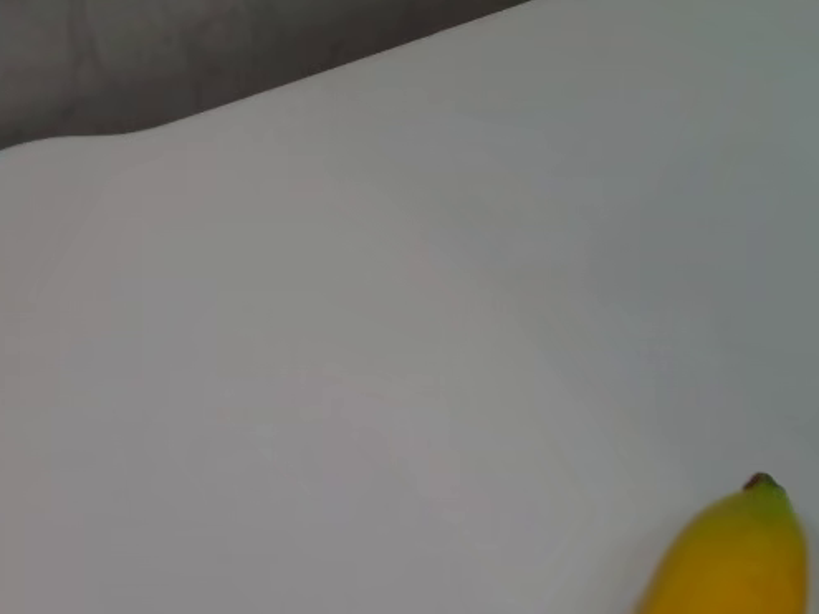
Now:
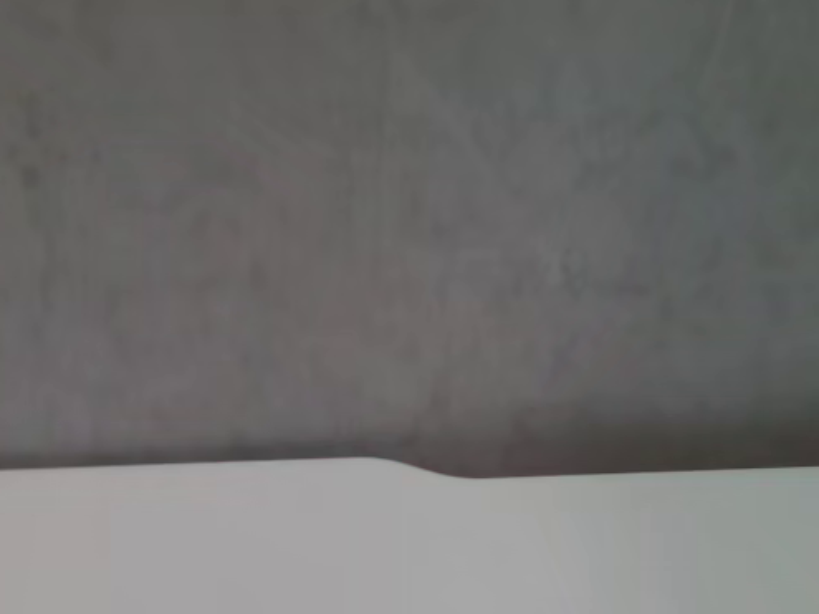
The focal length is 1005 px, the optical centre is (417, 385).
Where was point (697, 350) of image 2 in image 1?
out of view
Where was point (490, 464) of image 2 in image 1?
[182, 109]
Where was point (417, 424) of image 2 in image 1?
[68, 84]
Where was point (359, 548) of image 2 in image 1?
[29, 244]
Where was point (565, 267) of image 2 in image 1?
out of view
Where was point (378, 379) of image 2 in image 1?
out of view
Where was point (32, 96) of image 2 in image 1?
out of view
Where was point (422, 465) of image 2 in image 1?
[102, 135]
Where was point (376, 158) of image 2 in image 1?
out of view
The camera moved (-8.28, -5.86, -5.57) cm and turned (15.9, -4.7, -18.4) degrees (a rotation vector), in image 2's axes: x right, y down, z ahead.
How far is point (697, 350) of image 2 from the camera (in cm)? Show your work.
Same point in image 1: out of view, so can't triangulate
Depth by eye ≈ 52.4 cm
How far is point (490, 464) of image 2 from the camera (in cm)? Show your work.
Same point in image 1: (182, 109)
Lens distortion: small
Corrected for the turn = (182, 109) rotated by (-15.9, 4.7, 18.4) degrees = (325, 348)
Parallax in x = 325 - 490 = -165 px
Pixels from centre = 325 - 417 = -92 px
Depth = (focal length * move right - pixels from centre * move ahead) / parallax = (1005 * (-8.28) - (-92) * (-5.57)) / (-165) = (-8321.4 - 512.44) / (-165) = -8833.84 / (-165) = 53.5 cm
